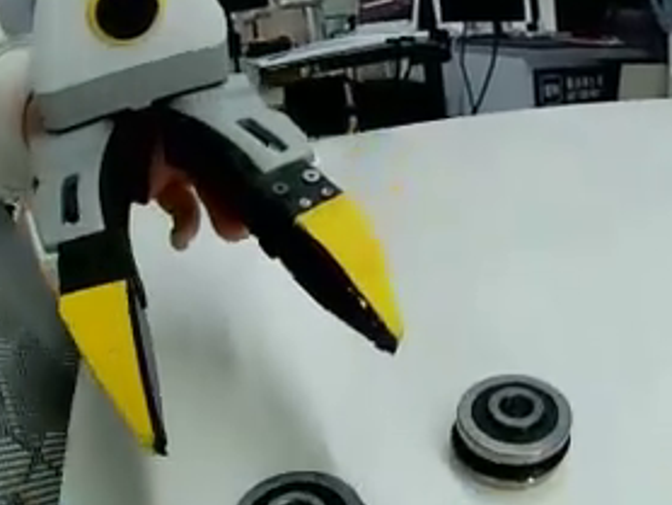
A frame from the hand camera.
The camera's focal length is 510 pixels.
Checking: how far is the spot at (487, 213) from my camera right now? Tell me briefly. That's 37.2 cm.
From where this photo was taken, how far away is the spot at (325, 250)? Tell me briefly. Close to 14.7 cm.
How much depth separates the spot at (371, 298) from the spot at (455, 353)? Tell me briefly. Around 8.6 cm, I think.
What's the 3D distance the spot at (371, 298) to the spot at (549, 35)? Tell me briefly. Just about 281.4 cm.
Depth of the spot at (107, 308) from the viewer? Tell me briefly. The camera is 12.7 cm from the spot at (107, 308).
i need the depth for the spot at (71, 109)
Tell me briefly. About 16.7 cm from the camera.
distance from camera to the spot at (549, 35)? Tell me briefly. Roughly 241.7 cm from the viewpoint.
